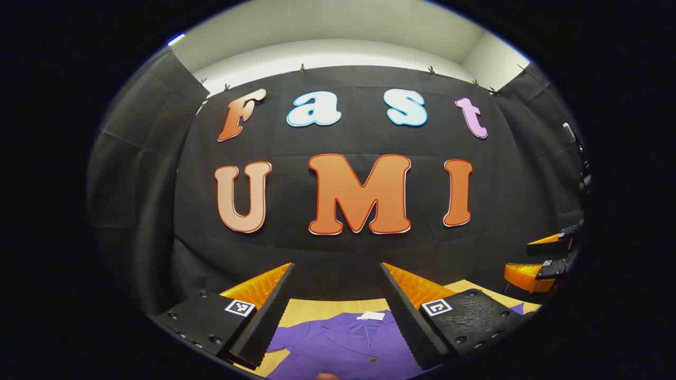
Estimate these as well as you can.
The z-distance from the camera to pixel (262, 234) is 53.5 centimetres.
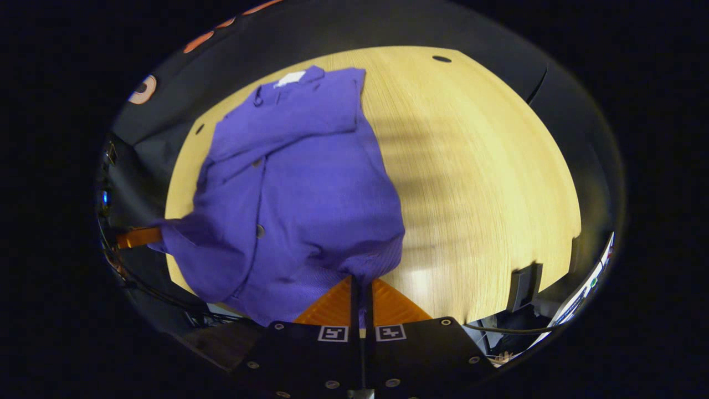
The z-distance from the camera to pixel (273, 248) is 20.2 centimetres.
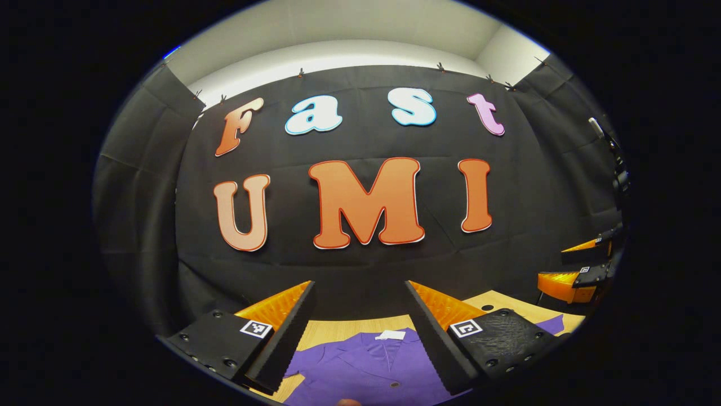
The z-distance from the camera to pixel (266, 207) is 44.8 centimetres.
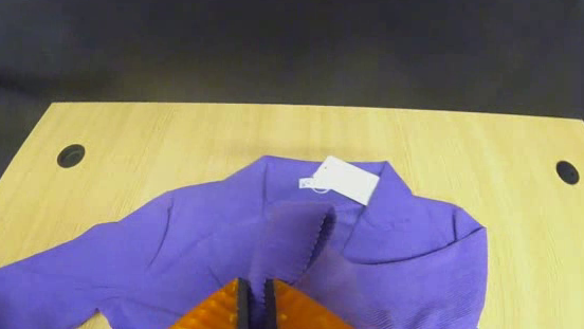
The z-distance from the camera to the purple jacket at (201, 248) is 37.7 centimetres.
